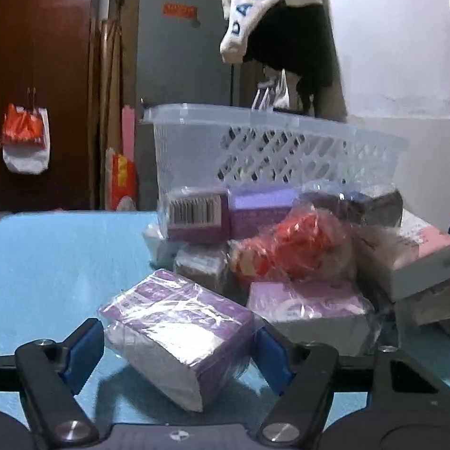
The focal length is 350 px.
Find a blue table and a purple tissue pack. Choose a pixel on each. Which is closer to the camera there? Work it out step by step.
Blue table: at (43, 260), depth ≈ 29.4 cm
Purple tissue pack: at (176, 336), depth ≈ 13.0 cm
Depths: 13.0 < 29.4
Answer: purple tissue pack
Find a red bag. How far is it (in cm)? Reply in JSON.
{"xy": [294, 246], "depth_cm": 18.7}
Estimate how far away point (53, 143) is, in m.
2.262
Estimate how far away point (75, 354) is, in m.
0.109
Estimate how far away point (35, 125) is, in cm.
213.8
